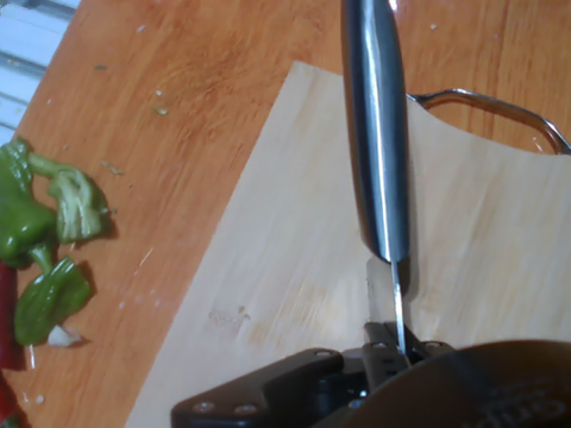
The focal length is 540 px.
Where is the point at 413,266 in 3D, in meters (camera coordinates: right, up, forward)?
(0.069, -0.028, 0.288)

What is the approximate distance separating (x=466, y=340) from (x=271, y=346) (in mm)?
102

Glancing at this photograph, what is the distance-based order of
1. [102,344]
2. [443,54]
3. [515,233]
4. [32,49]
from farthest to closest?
1. [32,49]
2. [443,54]
3. [102,344]
4. [515,233]

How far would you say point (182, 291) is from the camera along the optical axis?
31.3 centimetres

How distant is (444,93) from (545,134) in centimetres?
6.3

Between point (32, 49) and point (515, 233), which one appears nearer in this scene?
point (515, 233)

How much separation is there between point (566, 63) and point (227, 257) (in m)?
0.233

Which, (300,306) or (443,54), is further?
(443,54)

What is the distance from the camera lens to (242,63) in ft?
1.127

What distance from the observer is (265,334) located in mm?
288

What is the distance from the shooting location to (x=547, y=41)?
328 millimetres

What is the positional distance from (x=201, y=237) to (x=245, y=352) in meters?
0.074

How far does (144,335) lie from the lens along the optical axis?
0.309 meters

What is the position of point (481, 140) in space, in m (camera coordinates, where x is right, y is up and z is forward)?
(0.110, 0.041, 0.301)

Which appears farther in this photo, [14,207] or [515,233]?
[14,207]

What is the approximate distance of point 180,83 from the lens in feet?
1.129

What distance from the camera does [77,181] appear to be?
1.053 ft

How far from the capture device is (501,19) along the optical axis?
33.4 centimetres

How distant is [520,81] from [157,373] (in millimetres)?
269

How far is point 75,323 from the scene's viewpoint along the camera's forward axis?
314mm

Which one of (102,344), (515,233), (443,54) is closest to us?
(515,233)

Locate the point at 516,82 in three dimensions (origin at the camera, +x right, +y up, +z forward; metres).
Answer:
(0.139, 0.079, 0.323)

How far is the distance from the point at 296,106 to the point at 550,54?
0.158m
